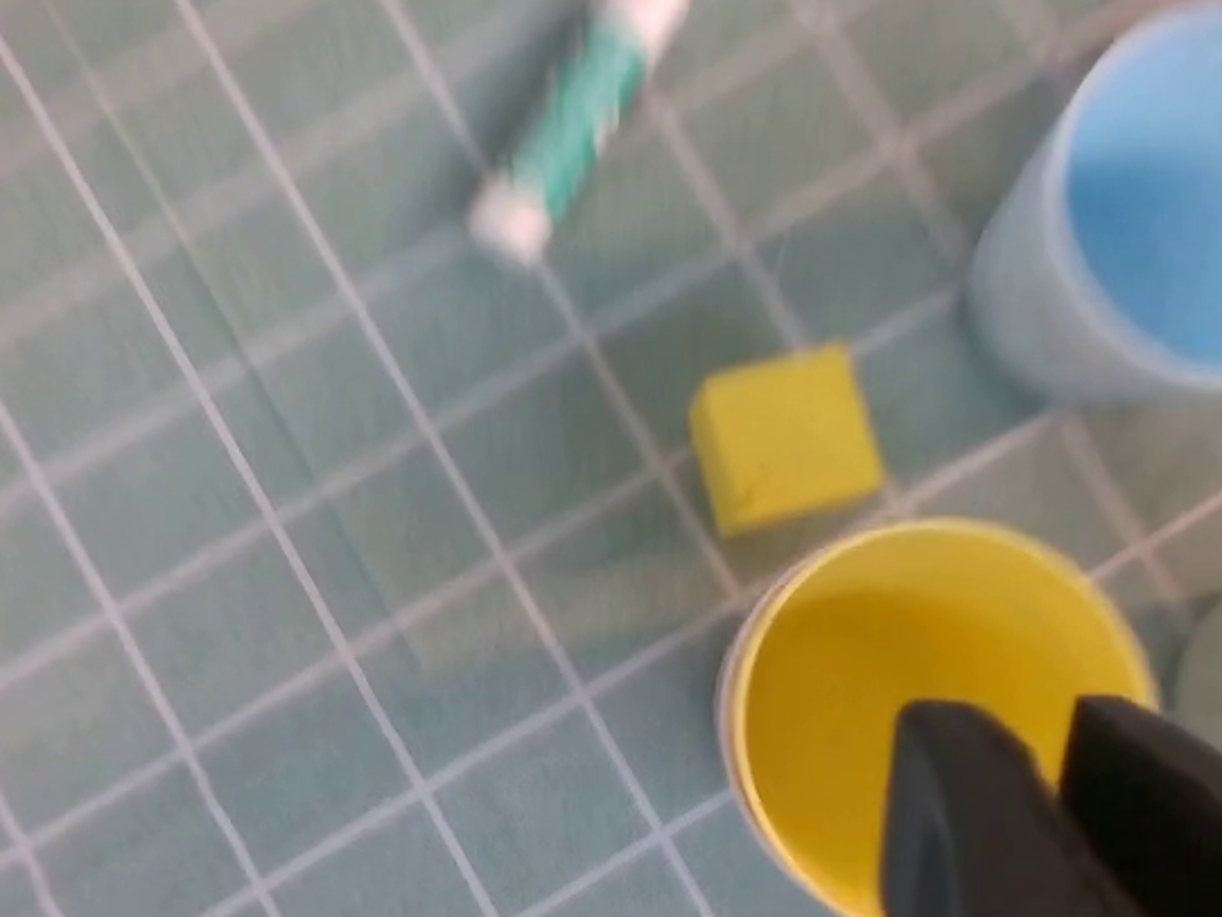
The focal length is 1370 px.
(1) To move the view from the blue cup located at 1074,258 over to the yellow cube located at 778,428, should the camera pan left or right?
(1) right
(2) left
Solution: (2)
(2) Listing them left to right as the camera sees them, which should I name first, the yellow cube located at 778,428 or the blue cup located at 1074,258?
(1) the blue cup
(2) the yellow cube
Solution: (2)
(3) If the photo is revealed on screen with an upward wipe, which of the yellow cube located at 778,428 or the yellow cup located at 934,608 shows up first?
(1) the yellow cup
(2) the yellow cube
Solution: (1)
